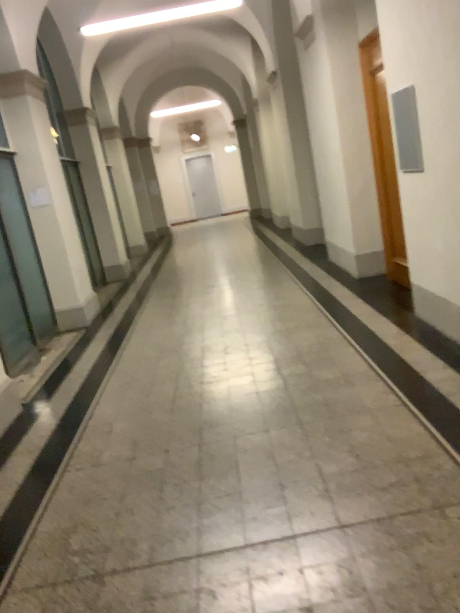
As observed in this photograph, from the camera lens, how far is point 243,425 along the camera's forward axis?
350 cm

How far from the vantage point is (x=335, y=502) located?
255 cm

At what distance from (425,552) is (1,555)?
6.11 feet

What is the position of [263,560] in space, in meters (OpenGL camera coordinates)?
(0.13, -0.99, -2.27)

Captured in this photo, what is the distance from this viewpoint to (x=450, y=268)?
394 centimetres

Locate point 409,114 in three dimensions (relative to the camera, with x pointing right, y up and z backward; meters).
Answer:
(1.31, 1.40, -4.17)

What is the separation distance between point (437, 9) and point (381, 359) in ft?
7.40

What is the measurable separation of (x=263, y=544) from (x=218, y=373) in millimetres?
2171

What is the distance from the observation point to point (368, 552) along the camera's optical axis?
220 centimetres

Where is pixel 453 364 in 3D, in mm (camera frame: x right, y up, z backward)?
(1453, -380, -3757)

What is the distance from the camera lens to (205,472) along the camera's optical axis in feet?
9.94

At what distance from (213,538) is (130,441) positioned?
1.25m

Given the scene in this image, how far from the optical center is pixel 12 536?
2.80m

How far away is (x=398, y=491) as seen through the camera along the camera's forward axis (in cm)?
254

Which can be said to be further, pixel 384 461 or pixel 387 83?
pixel 387 83

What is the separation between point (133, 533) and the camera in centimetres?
263

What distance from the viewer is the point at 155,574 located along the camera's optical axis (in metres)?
2.32

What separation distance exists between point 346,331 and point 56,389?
245 cm

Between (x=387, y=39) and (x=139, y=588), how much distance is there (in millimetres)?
4060
